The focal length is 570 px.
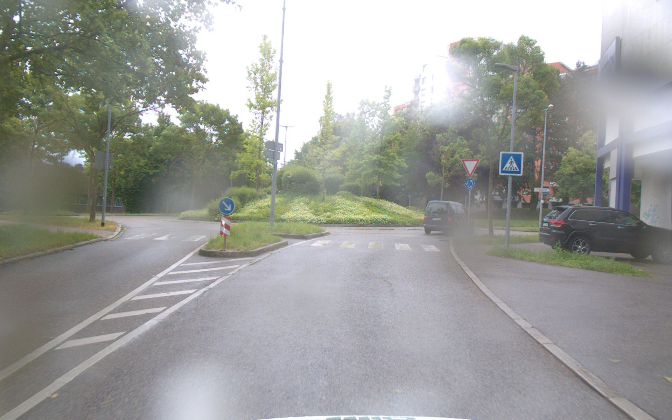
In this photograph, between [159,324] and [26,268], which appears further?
[26,268]

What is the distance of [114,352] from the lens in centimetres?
598

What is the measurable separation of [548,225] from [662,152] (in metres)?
6.50

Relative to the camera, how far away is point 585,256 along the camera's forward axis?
60.3 ft

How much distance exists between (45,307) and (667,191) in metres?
25.5

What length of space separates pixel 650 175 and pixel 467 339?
25.0m

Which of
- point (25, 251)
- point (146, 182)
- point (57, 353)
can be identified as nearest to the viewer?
point (57, 353)

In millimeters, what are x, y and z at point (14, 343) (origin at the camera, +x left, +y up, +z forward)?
(3539, -1416, 6116)

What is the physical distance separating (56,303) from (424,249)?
45.5 ft

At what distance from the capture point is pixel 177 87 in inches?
596

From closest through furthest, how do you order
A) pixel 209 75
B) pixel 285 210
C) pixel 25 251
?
pixel 25 251
pixel 209 75
pixel 285 210

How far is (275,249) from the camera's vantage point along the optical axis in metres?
15.2

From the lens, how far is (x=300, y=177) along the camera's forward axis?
40.9m

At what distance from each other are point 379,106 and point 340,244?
79.5 ft

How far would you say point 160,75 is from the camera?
15.8m

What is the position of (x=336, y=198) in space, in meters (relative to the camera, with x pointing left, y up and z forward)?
(0.33, 0.56, 40.78)

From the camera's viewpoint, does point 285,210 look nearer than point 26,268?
No

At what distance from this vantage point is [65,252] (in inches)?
591

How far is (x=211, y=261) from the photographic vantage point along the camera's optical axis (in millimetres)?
14820

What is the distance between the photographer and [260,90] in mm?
41585

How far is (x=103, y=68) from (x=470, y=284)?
10553mm

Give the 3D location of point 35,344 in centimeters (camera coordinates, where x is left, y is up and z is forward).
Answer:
(329, -142, 608)

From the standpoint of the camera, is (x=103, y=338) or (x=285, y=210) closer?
(x=103, y=338)
